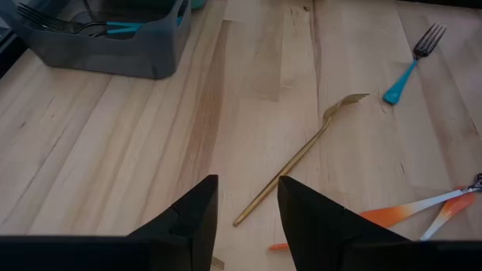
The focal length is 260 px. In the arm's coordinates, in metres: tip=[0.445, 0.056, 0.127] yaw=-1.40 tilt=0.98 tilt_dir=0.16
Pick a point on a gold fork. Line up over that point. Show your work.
Gold fork: at (302, 152)
Spot straight below the gripper: (238, 260)
Error right in the image ≈ 0.069 m
Error up in the image ≈ 0.105 m
Image right, in the arm's axes = (cos(yaw), sin(yaw)) = (cos(-1.40), sin(-1.40)) = (0.170, -0.985)
Image up, in the arm's axes = (-sin(yaw), cos(yaw)) = (0.985, 0.170)
Move = error right × image right + error up × image up = 0.069 × (0.170, -0.985) + 0.105 × (0.985, 0.170) = (0.115, -0.050) m
Goal = tip + move = (0.445, 0.056) + (0.115, -0.050) = (0.560, 0.006) m
Length of the move = √(0.115² + (-0.050)²) = 0.125 m
Lined up before moving (within 0.02 m)? 0.125 ≥ 0.02, so no
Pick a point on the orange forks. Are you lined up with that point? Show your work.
Orange forks: at (418, 208)
Spot straight below the gripper: (238, 260)
Error right in the image ≈ 0.172 m
Error up in the image ≈ 0.046 m
Image right, in the arm's axes = (cos(yaw), sin(yaw)) = (cos(-1.40), sin(-1.40)) = (0.170, -0.985)
Image up, in the arm's axes = (-sin(yaw), cos(yaw)) = (0.985, 0.170)
Move = error right × image right + error up × image up = 0.172 × (0.170, -0.985) + 0.046 × (0.985, 0.170) = (0.075, -0.162) m
Goal = tip + move = (0.445, 0.056) + (0.075, -0.162) = (0.520, -0.106) m
Length of the move = √(0.075² + (-0.162)²) = 0.179 m
Lined up (within 0.02 m)? 0.179 ≥ 0.02, so no
